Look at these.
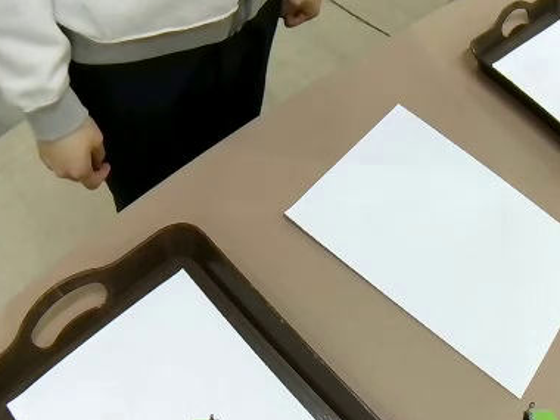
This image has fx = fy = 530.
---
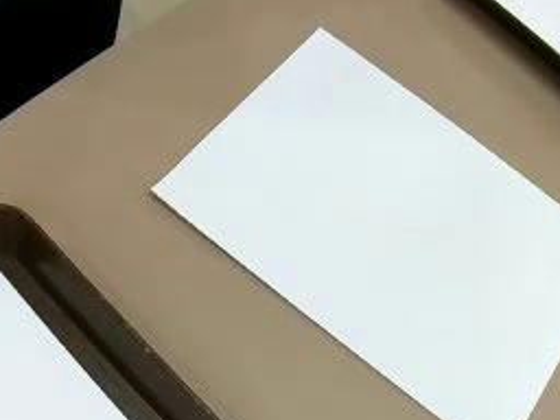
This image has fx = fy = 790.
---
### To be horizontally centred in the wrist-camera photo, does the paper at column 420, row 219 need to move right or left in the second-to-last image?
left

